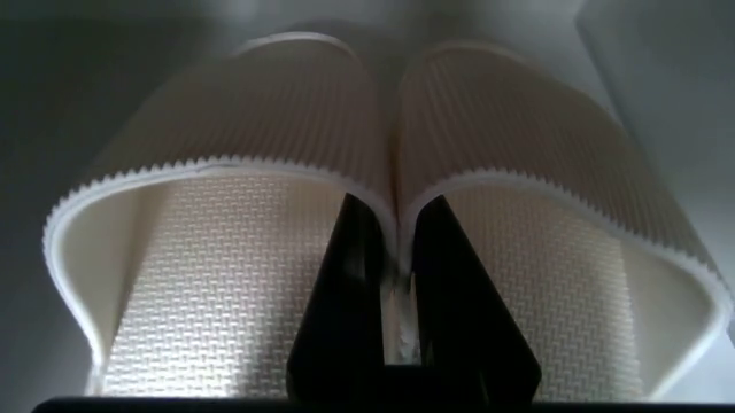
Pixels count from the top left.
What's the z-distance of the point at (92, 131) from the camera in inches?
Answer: ~9.4 inches
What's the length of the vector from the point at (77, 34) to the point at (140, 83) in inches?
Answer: ~1.8 inches
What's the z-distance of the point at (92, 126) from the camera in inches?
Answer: ~9.4 inches
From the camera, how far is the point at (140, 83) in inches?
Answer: ~9.6 inches
